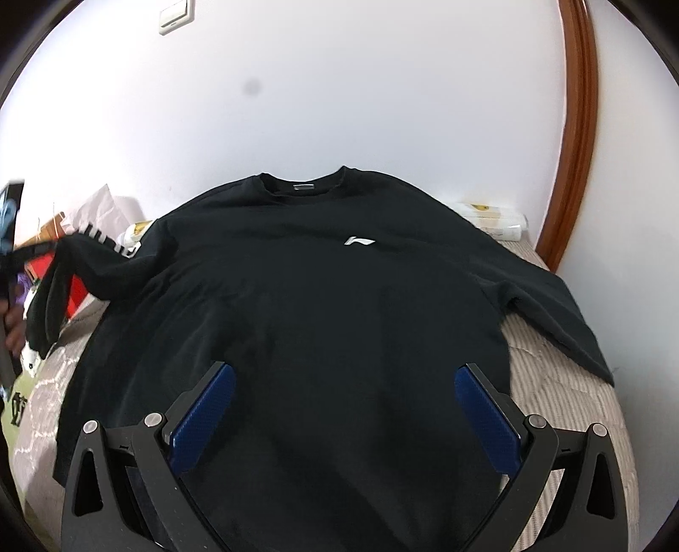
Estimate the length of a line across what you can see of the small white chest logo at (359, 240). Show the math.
Real size ≈ 4.2 cm
Edge pixels: (346, 240), (374, 240)
Size in pixels = 374 - 346 = 28 px
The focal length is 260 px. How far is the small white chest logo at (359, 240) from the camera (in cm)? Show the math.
Depth = focal length * real size / size in pixels = 260 * 4.2 / 28 = 39.0 cm
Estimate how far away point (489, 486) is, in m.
0.140
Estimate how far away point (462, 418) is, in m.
0.190
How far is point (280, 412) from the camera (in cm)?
20.4
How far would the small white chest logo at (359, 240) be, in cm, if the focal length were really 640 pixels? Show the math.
Depth = focal length * real size / size in pixels = 640 * 4.2 / 28 = 96.0 cm
